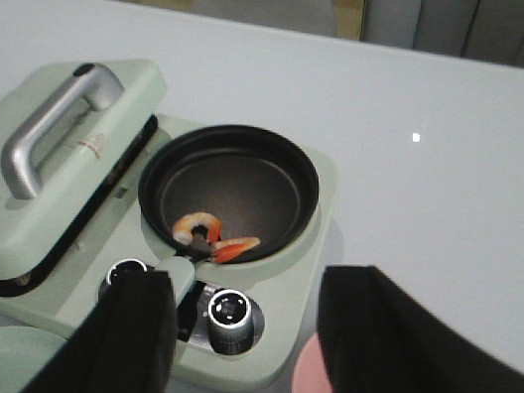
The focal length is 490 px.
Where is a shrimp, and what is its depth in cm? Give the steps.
Position in the image: (228, 249)
Edge pixels: (212, 253), (258, 244)
Apparent size = √((258 − 212)² + (253 − 244)²) = 47 px
True size ≈ 4.0 cm
Depth = focal length × true size ÷ apparent size = 490 × 4.0 ÷ 47 = 41.7 cm
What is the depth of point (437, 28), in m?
1.143
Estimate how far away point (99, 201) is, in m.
0.462
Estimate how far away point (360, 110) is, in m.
0.656
